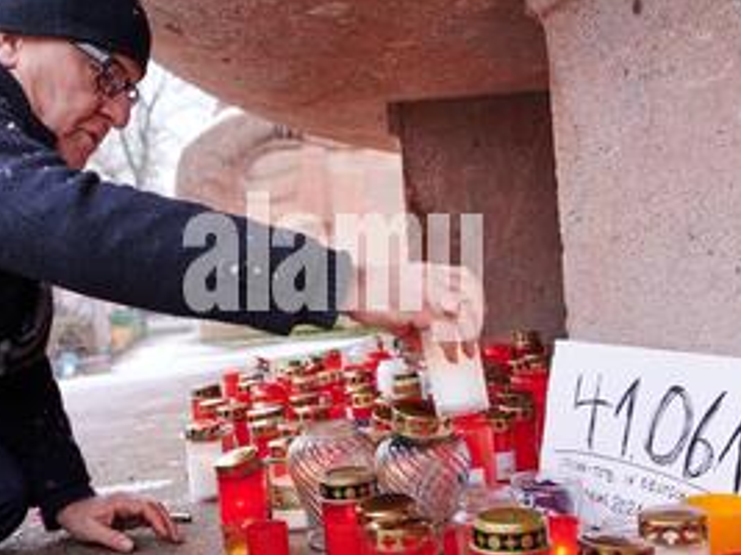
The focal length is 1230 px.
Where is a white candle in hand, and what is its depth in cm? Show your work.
Location: (453, 378)
Edges: (426, 331), (475, 409)
Span in the image = sqrt((475 - 426)**2 + (409 - 331)**2) = 92 px
Physical span ~ 10.4 cm
Depth = focal length * physical span / span in the image = 1230 * 10.4 / 92 = 139.0 cm
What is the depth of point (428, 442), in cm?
145.3
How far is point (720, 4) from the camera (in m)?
1.340
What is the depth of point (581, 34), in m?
1.539
